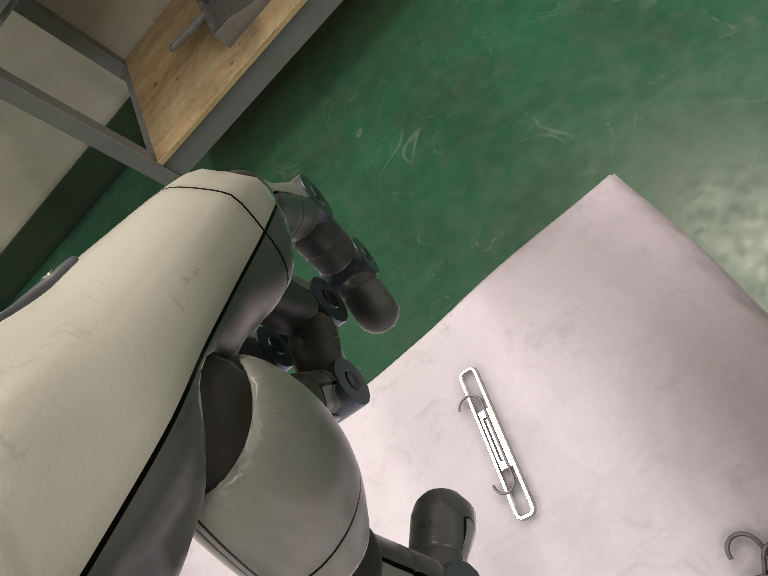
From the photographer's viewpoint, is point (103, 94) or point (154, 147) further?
point (103, 94)

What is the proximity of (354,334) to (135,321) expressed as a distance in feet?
4.131

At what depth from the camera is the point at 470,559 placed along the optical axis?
0.288 m

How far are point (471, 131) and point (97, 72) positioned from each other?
1268mm

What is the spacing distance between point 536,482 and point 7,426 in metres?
0.247

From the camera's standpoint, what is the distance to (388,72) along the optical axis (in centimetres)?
155.8

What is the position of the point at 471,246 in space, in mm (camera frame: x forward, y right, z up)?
(1242, 168, 80)

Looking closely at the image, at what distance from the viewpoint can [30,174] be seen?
210.3 cm

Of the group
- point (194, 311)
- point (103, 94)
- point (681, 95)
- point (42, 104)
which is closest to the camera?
point (194, 311)

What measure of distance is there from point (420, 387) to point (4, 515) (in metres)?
0.275

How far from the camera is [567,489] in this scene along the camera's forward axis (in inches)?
10.74

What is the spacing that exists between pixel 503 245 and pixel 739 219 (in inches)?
15.30

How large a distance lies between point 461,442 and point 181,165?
1.467 m

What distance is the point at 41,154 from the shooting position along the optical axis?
6.796 feet

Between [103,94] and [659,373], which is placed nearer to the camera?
[659,373]

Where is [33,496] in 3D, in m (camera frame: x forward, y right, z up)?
(0.069, -0.037, -0.022)

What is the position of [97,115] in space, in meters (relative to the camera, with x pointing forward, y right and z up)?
(2.056, -0.912, 0.549)

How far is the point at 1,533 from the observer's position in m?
0.065

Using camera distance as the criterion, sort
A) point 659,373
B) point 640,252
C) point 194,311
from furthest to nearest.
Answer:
point 640,252, point 659,373, point 194,311

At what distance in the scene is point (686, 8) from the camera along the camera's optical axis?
1136 mm

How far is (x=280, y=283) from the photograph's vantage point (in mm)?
127

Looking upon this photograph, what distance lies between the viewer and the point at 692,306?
267mm

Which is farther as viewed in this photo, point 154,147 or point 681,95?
point 154,147
